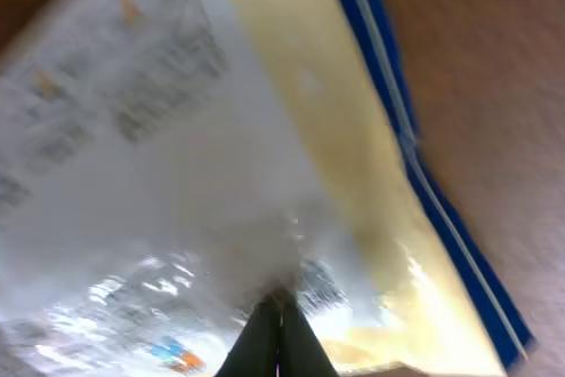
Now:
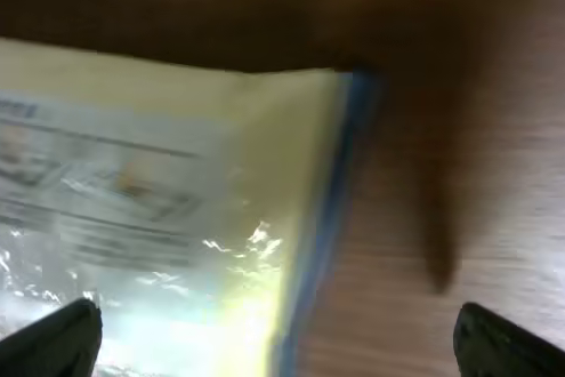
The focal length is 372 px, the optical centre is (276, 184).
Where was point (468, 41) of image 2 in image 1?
out of view
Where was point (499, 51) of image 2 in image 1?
out of view
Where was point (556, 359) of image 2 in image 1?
on the gripper
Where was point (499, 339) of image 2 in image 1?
on the gripper
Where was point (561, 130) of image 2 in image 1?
out of view
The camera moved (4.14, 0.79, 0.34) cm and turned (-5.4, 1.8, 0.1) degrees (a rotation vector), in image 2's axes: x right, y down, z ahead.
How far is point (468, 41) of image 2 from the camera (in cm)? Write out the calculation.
In image 1: out of view, so can't triangulate
Depth by eye ~ 7.4 cm
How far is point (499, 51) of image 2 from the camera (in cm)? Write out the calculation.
In image 1: out of view, so can't triangulate
Depth by eye ~ 7.4 cm
